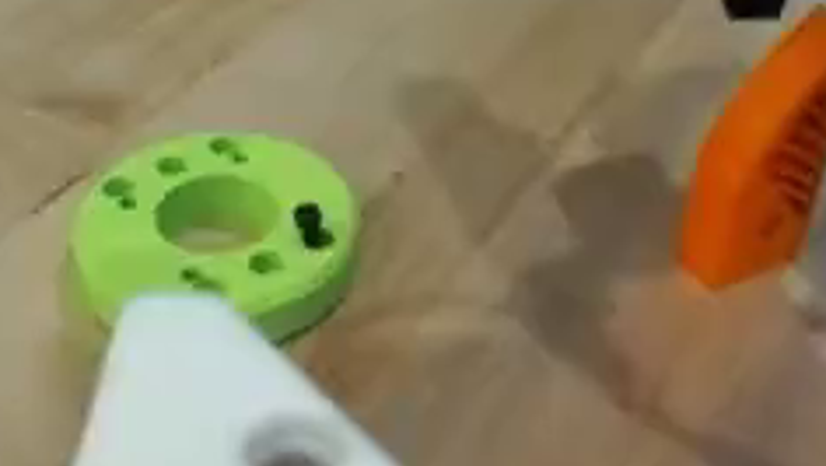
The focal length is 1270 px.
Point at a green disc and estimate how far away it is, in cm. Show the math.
Pixel: (218, 211)
Edge pixels: (76, 222), (355, 246)
Size in pixels = √((355 − 76)² + (246 − 222)²) = 280 px
Real size ≈ 8.6 cm
Distance from the camera = focal length × real size ÷ size in pixels = 1270 × 8.6 ÷ 280 = 39.0 cm
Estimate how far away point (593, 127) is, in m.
0.47
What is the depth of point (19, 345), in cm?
37.7
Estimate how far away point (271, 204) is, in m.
0.41
